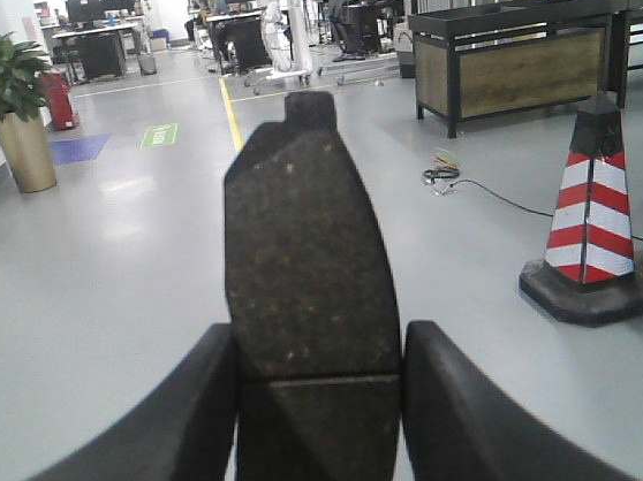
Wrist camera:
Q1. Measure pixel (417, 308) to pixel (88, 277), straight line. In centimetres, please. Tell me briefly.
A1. From pixel (417, 308) to pixel (88, 277) it is 143.5 cm.

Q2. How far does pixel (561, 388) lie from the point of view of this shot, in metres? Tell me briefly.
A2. In camera coordinates, pixel (561, 388) has a depth of 1.512 m.

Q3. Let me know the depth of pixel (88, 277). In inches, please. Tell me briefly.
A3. The distance from the camera to pixel (88, 277) is 97.1 in.

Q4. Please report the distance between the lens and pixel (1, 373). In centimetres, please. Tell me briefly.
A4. From the viewpoint of this photo, pixel (1, 373) is 191.4 cm away.

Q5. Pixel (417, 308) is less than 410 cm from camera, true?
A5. Yes

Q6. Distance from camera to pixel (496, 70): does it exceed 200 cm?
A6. Yes

